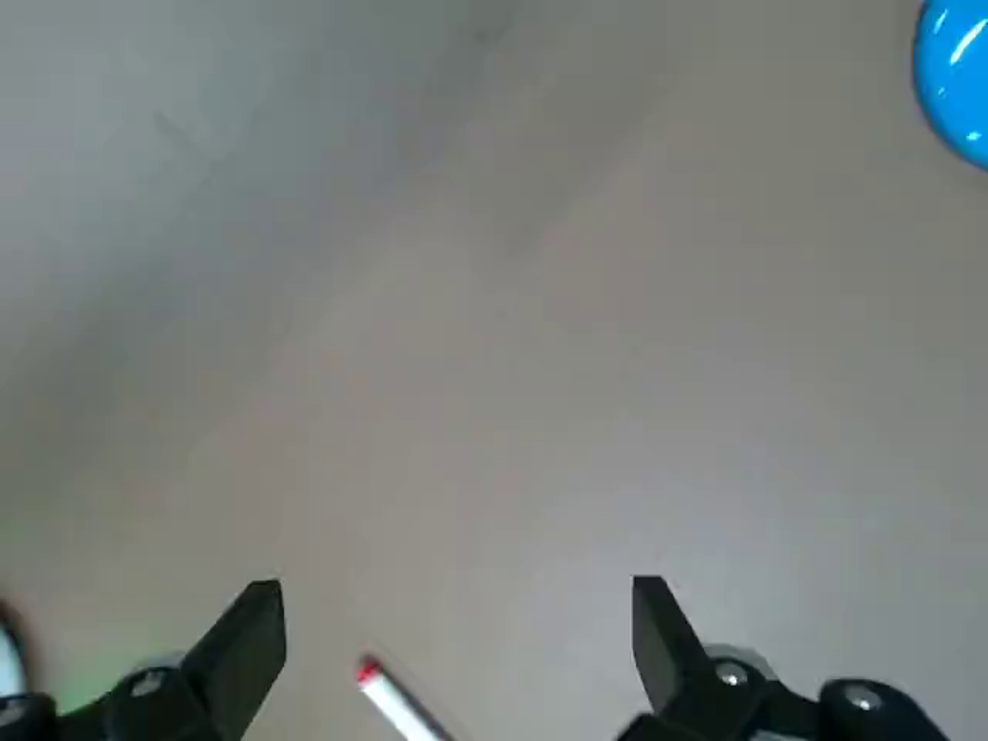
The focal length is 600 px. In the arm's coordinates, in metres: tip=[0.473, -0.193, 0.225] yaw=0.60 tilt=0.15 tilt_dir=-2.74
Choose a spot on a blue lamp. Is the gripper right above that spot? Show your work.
Blue lamp: at (951, 31)
Where the gripper would land: (536, 429)
Gap right in the image ≈ 0.217 m
Gap up in the image ≈ 0.215 m
Image right, in the arm's axes = (cos(yaw), sin(yaw)) = (cos(0.60), sin(0.60)) = (0.825, 0.565)
Image up, in the arm's axes = (-sin(yaw), cos(yaw)) = (-0.565, 0.825)
Move = gap right × image right + gap up × image up = 0.217 × (0.825, 0.565) + 0.215 × (-0.565, 0.825) = (0.058, 0.300) m
Target = tip + move = (0.473, -0.193) + (0.058, 0.300) = (0.531, 0.107) m
Distance to move = √(0.058² + 0.300²) = 0.306 m
Lined up (within 0.02 m)? 0.306 ≥ 0.02, so no
